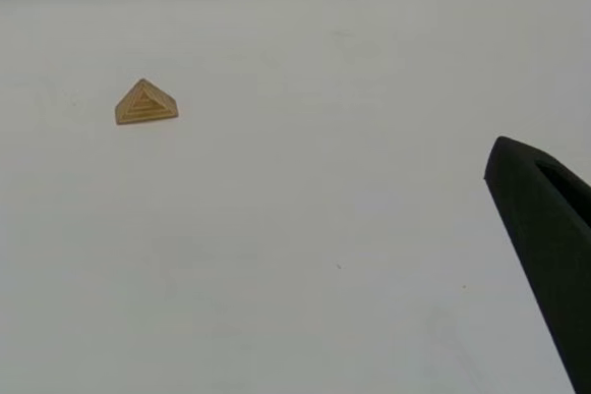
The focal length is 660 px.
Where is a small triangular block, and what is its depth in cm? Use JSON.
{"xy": [144, 104], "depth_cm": 50.2}
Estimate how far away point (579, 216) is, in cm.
9.7
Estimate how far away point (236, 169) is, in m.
0.457
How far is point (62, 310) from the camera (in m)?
0.371
